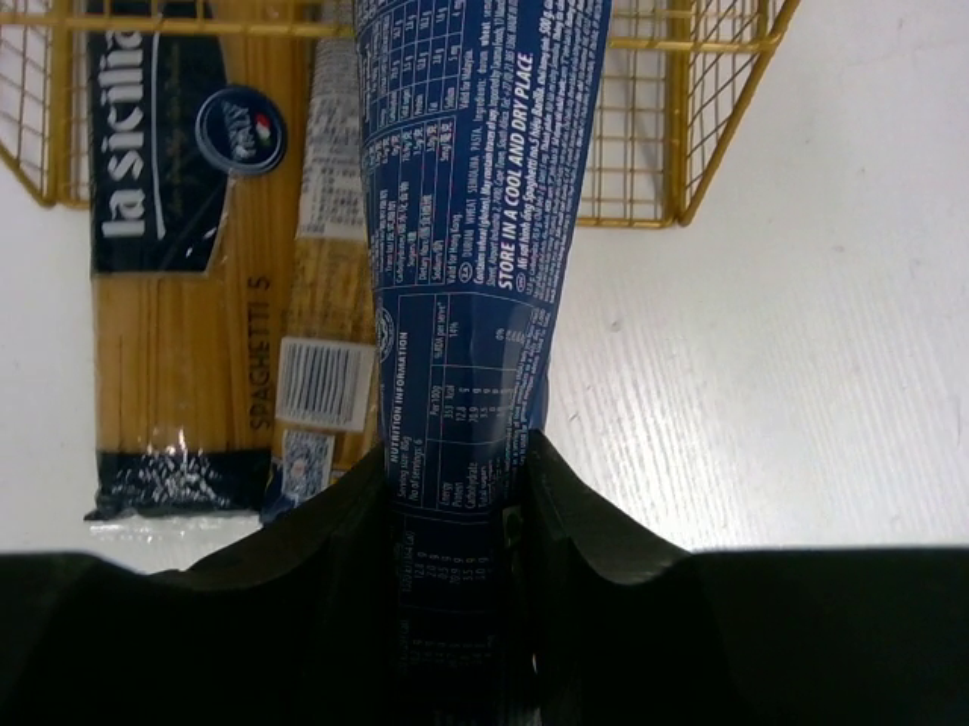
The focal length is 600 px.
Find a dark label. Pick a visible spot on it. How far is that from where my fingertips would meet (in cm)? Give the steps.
Where the fingertips would meet: pixel (466, 444), depth ~ 14.9 cm
Dark label: pixel (156, 189), depth ~ 20.8 cm
Forward = object depth - fingertip depth = 20.8 - 14.9 = 5.9 cm
Right of the fingertips ~ -11.1 cm
Down from the fingertips ~ -8.2 cm
Straight-line distance = sqrt(forward**2 + right**2 + down**2) = sqrt(5.9**2 + (-11.1)**2 + (-8.2)**2) = 15.0 cm
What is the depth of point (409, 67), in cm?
11.2
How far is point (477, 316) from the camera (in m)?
0.108
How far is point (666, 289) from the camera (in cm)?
24.9
